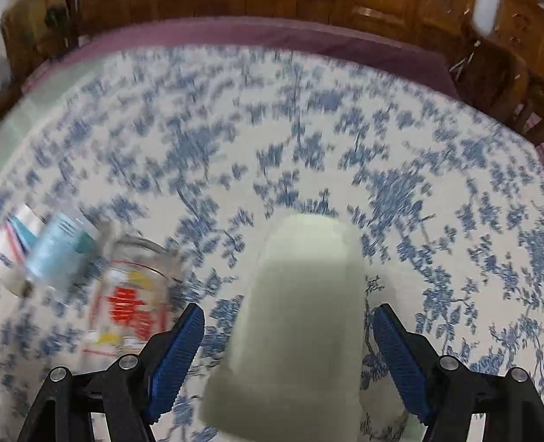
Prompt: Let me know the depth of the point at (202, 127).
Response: Around 31.4 cm.

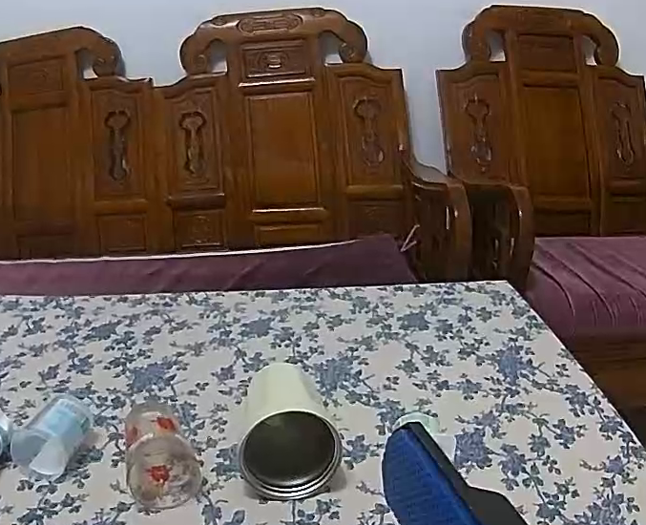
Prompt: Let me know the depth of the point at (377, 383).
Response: Around 69.5 cm.

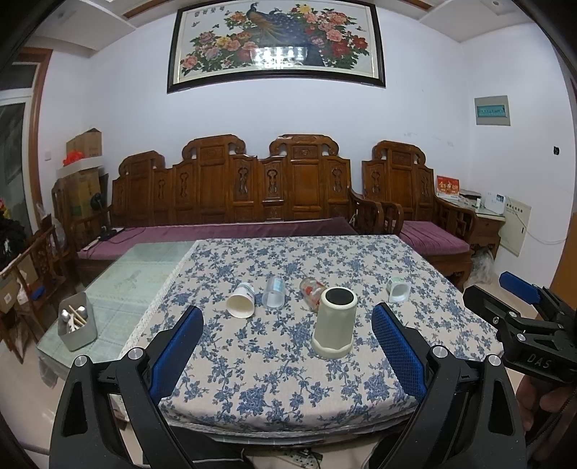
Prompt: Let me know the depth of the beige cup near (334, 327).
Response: Around 37.9 cm.

